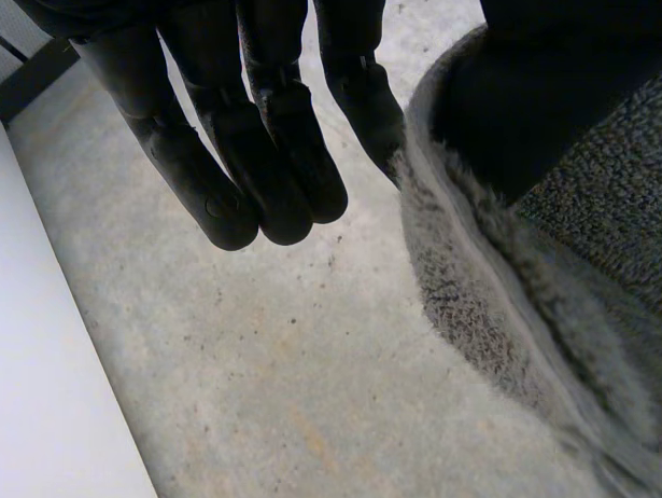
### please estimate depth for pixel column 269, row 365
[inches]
23.7

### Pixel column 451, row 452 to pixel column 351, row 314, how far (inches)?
8.3

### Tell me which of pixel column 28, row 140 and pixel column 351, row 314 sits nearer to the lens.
pixel column 351, row 314

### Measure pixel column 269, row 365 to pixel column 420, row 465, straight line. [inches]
9.4

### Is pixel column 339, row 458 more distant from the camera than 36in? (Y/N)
N

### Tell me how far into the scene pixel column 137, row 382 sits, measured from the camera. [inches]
26.3

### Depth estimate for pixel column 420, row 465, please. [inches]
19.2

